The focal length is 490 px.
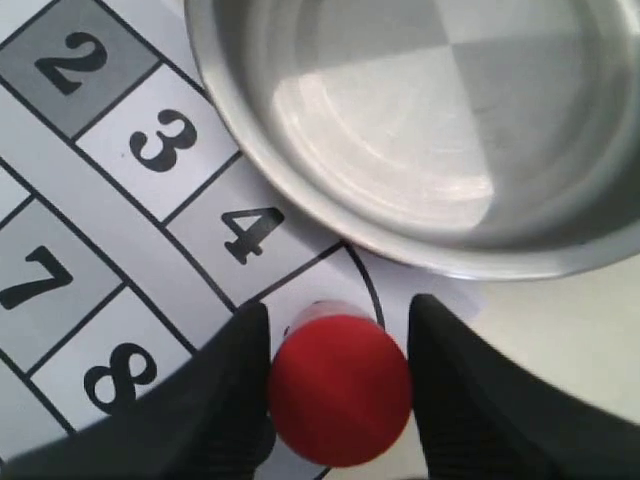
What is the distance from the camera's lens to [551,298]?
0.585ft

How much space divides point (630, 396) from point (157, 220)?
178 millimetres

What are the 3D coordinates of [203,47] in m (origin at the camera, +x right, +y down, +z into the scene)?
(-0.033, -0.050, 0.142)

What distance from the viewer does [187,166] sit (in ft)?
0.597

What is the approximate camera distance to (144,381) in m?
0.169

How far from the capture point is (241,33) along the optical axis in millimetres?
177

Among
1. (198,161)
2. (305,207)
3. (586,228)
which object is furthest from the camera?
(198,161)

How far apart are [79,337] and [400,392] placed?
116 mm

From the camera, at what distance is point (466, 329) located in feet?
0.319

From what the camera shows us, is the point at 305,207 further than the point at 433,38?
No

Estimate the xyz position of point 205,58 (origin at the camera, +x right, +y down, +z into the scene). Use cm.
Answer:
(-3.3, -4.6, 14.2)

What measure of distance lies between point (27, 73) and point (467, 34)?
0.167 meters

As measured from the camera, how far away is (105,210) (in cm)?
17.8

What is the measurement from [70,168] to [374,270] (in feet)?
0.381

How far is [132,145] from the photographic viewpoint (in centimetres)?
18.2

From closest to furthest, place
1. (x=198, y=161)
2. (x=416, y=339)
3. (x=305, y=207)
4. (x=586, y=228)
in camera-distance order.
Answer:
(x=416, y=339) → (x=305, y=207) → (x=586, y=228) → (x=198, y=161)

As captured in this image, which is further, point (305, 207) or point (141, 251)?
point (141, 251)

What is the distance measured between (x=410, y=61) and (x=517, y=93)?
42 mm

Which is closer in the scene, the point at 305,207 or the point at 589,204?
the point at 305,207

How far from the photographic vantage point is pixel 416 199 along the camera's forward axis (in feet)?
0.597

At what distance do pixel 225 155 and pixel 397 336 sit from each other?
0.091 metres

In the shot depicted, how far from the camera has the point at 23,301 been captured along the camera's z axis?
17.3cm

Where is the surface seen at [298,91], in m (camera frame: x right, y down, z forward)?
(-0.008, -0.049, 0.187)
